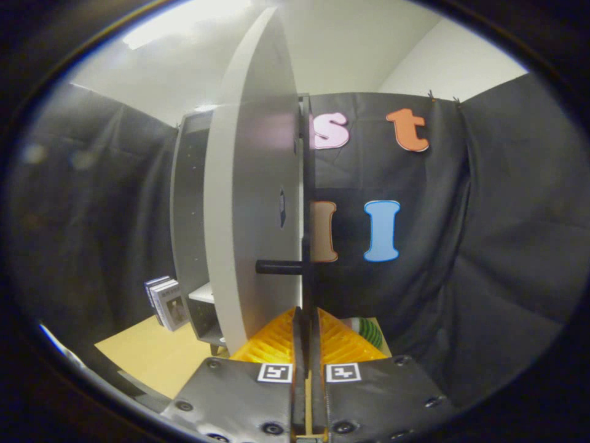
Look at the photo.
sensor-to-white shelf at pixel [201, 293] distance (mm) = 532
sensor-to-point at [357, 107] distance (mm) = 813
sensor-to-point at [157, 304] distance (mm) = 645
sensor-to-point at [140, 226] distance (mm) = 866
